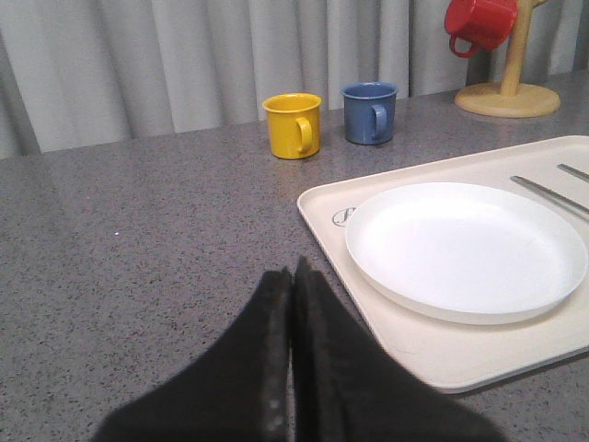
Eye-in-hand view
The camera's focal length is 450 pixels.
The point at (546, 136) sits 610 mm from the camera.
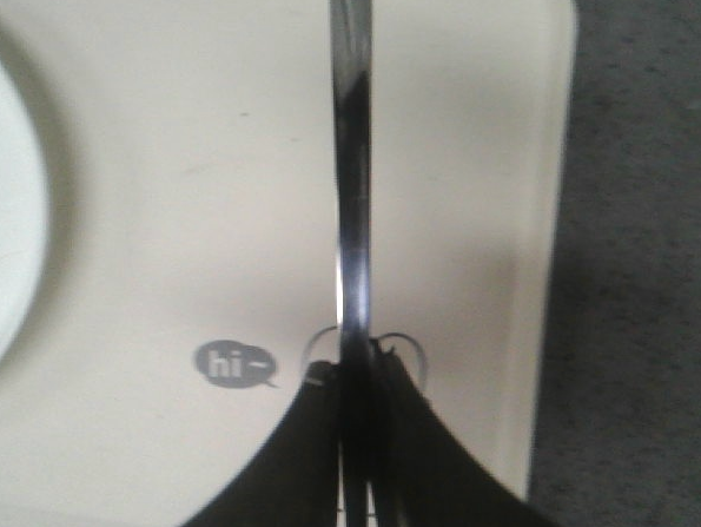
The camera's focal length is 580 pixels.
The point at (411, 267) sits 227 mm from the camera.
